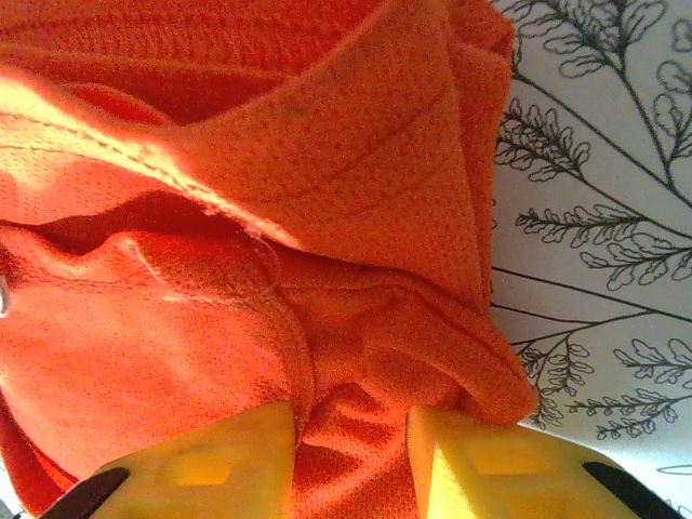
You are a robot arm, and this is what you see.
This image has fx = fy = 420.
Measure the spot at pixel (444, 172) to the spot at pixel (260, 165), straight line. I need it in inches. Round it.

1 inch

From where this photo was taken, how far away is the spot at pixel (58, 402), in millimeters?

124 millimeters

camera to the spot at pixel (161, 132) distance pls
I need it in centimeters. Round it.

7 centimeters

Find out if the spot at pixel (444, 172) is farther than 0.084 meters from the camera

No

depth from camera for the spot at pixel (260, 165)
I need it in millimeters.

65 millimeters

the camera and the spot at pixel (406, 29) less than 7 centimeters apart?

Yes

